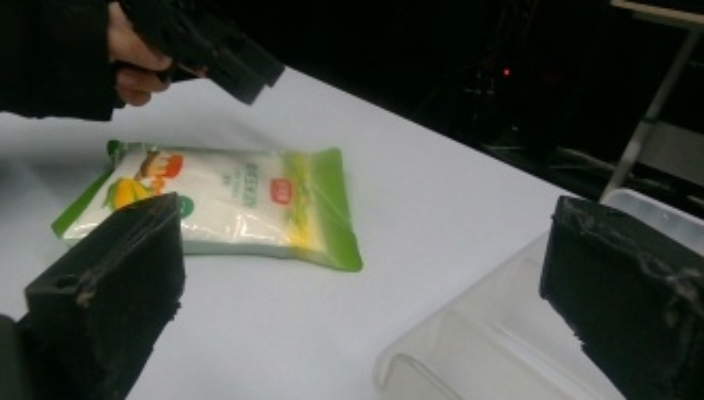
the spot at pixel 598,309 distance from the container located at 507,371	6.4 inches
farthest of the spot at pixel 681,128 and the bag located at 230,201	the spot at pixel 681,128
